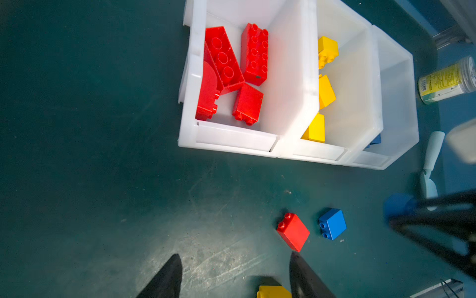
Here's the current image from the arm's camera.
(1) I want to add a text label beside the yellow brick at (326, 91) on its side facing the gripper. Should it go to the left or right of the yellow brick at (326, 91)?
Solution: Left.
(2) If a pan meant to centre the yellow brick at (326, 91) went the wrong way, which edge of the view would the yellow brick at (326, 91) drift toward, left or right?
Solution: Right.
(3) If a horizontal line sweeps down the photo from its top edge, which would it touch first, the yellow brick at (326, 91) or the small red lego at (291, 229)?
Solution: The yellow brick.
